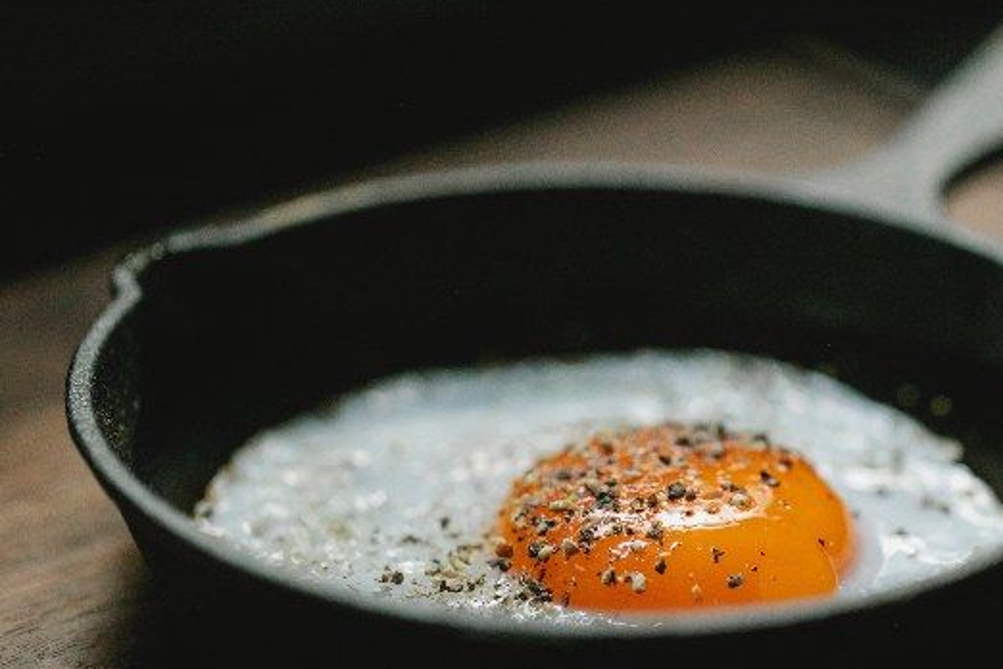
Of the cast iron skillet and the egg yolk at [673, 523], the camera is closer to the egg yolk.
